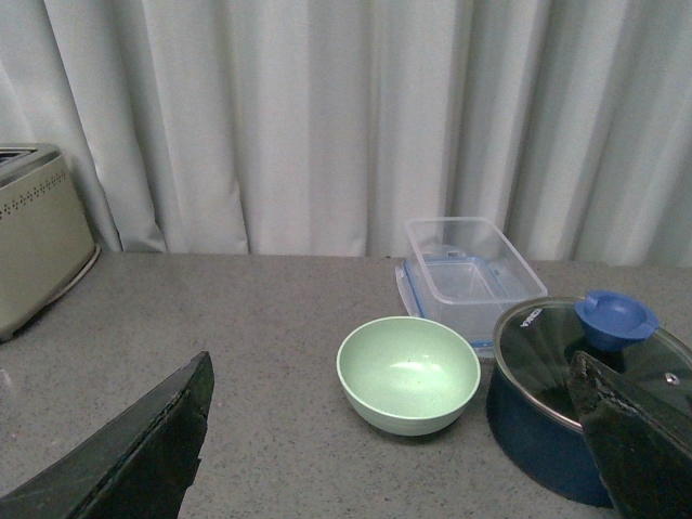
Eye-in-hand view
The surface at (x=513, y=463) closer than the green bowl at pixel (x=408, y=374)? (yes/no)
Yes.

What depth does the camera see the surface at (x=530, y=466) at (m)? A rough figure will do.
That's 0.36 m.

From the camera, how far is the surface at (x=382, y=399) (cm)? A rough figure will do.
Estimated at 43 cm.

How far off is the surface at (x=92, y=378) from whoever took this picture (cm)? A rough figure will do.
48 cm.

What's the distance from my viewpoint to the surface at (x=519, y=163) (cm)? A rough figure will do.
Its depth is about 66 cm.

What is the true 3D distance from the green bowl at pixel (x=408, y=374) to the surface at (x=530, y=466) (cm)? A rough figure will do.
That's roughly 14 cm.

